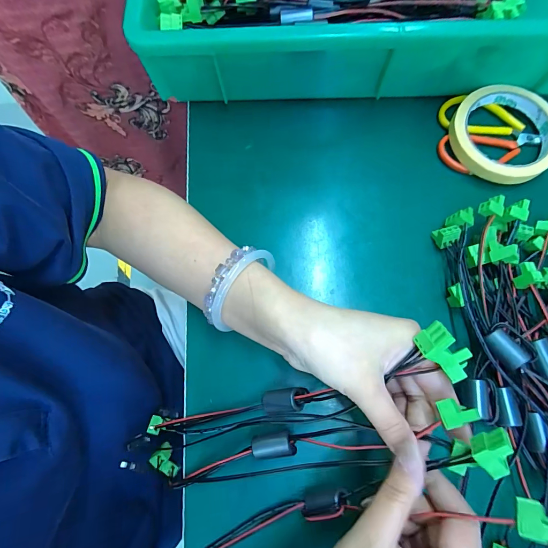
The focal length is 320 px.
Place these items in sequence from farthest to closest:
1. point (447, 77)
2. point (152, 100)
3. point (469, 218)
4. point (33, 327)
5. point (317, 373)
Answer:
point (152, 100) → point (447, 77) → point (469, 218) → point (33, 327) → point (317, 373)

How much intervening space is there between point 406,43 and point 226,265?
0.228 meters

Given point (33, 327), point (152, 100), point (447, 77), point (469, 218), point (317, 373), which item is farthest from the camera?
point (152, 100)

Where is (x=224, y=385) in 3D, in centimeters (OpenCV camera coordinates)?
(-4.0, 9.2, 25.6)

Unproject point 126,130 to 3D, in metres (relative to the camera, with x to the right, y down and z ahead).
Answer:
(-0.236, -0.226, 0.540)

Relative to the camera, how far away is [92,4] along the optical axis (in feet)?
1.258

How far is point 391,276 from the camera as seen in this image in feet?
0.935

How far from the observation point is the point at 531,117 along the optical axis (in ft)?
1.026

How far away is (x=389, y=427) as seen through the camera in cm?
17.5

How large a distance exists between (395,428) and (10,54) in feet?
1.875

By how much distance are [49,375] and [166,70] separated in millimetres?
267

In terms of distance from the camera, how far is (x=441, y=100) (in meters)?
0.332

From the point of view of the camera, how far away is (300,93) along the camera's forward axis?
333 mm

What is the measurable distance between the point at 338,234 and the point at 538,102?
22.4cm

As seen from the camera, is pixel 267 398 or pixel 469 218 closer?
pixel 267 398

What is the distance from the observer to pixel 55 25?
391mm

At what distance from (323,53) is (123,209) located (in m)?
0.205

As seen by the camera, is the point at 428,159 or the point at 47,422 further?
the point at 428,159

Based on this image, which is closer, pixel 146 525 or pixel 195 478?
pixel 195 478

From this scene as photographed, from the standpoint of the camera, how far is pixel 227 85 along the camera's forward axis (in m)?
0.320

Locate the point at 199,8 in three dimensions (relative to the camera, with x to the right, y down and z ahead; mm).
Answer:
(-63, -223, 293)

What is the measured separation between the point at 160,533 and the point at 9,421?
0.245 meters

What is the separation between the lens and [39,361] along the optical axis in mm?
214
